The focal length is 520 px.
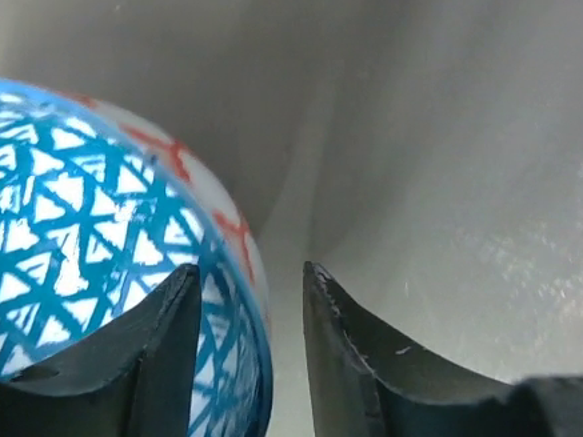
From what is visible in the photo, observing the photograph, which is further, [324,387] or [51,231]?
[51,231]

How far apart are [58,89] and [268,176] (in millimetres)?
72

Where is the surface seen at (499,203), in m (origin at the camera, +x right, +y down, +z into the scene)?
(0.052, -0.004, 0.136)

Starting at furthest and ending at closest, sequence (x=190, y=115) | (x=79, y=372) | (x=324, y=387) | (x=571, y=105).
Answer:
1. (x=190, y=115)
2. (x=571, y=105)
3. (x=324, y=387)
4. (x=79, y=372)

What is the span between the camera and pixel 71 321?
169 mm

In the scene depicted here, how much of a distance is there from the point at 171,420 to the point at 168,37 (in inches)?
3.91

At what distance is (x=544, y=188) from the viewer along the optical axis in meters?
0.13

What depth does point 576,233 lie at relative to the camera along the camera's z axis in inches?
5.31

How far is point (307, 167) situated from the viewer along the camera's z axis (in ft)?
0.48

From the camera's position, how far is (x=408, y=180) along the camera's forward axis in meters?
0.14

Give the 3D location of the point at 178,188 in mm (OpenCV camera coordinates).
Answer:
(-26, -7, 117)

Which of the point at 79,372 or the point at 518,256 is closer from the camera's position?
the point at 79,372

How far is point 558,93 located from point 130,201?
0.386ft

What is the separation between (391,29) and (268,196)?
5.6cm

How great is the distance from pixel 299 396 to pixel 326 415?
76mm

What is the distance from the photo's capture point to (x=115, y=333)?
3.64 inches

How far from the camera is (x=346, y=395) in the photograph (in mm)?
80

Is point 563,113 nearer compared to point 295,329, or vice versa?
point 563,113

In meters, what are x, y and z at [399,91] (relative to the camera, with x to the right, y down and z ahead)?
(0.027, -0.032, 0.132)

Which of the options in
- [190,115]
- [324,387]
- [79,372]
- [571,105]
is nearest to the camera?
[79,372]

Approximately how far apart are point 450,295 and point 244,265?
0.202ft

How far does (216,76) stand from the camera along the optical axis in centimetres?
14.2

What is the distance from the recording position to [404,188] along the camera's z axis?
5.55 inches
